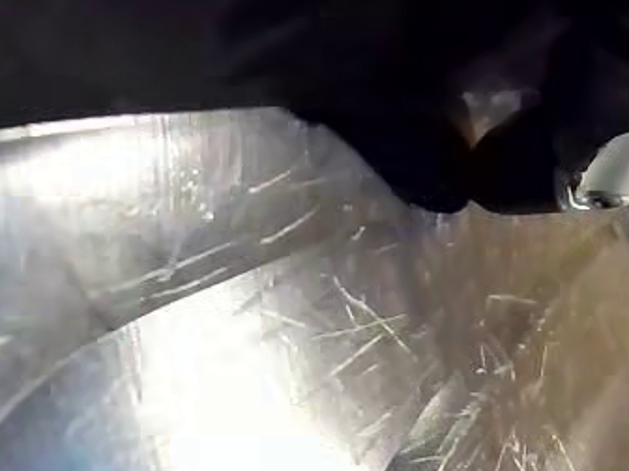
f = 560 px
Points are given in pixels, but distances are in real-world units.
1. Find the distance between the spot at pixel (476, 320) and the spot at pixel (521, 369).
Between the spot at pixel (476, 320) and the spot at pixel (521, 369), the distance is 1.6 cm.
2. Find the distance between the spot at pixel (444, 348) and the spot at pixel (32, 64).
Between the spot at pixel (444, 348) and the spot at pixel (32, 64), the distance is 9.2 cm.
3. Find the distance between the spot at pixel (626, 399) and the spot at pixel (480, 298).
Between the spot at pixel (626, 399) and the spot at pixel (480, 298), the distance is 4.5 cm.
4. What's the depth of the spot at pixel (626, 399) in this frame?
The distance between the lens and the spot at pixel (626, 399) is 13.8 cm.
5. From the camera, how far is the spot at pixel (429, 324)?
The scene depth at the spot at pixel (429, 324) is 12.1 cm.
6. Distance from camera: which is greater, the spot at pixel (521, 369) or the spot at pixel (32, 64)?
Of the spot at pixel (521, 369) and the spot at pixel (32, 64), the one sitting further away is the spot at pixel (521, 369).
7. Does the spot at pixel (476, 320) sit beyond the 20 cm mark from the camera? (yes/no)
No.
